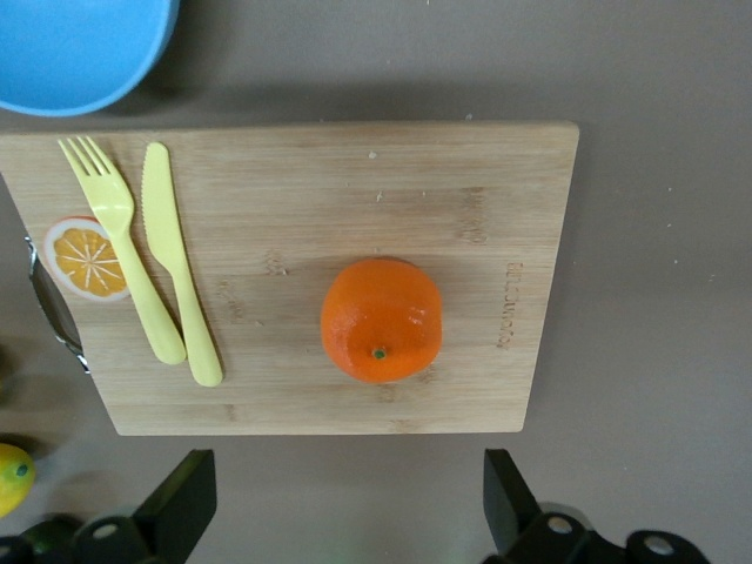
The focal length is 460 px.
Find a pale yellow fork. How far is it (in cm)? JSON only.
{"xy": [119, 240], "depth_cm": 27.3}
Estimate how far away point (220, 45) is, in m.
0.240
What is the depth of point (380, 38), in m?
0.238
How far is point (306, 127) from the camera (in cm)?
25.0
